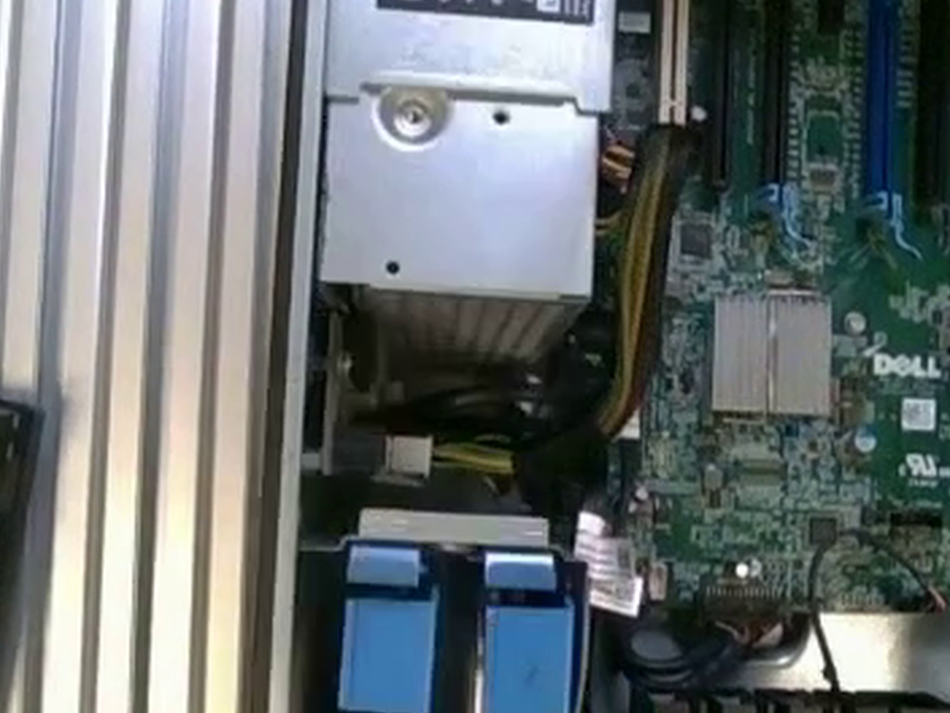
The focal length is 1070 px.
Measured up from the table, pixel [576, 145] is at 0.172 metres.
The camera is 0.409 metres above the table.
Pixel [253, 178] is 0.000 metres above the table.
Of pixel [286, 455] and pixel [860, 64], pixel [286, 455] is higher.
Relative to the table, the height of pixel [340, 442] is 0.146 metres.
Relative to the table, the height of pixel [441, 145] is 0.171 metres.
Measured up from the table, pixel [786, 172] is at 0.036 metres.
